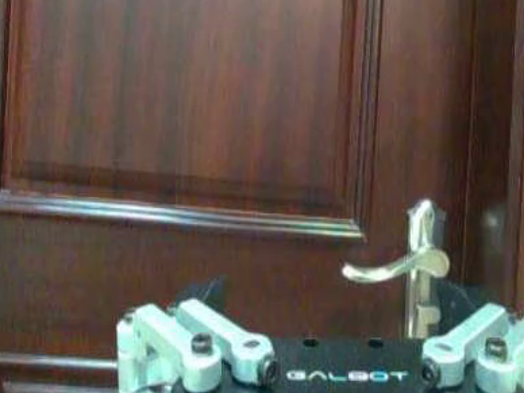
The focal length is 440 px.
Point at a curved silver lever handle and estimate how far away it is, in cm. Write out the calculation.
Position in the image: (432, 262)
Endpoints: (342, 271), (449, 261)
Apparent span = √((449 − 342)² + (271 − 261)²) = 107 px
Real span ≈ 12.4 cm
Depth = focal length × real span / apparent span = 440 × 12.4 / 107 = 51.0 cm
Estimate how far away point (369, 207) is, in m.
0.516
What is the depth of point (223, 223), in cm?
49.6
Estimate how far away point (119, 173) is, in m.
0.506
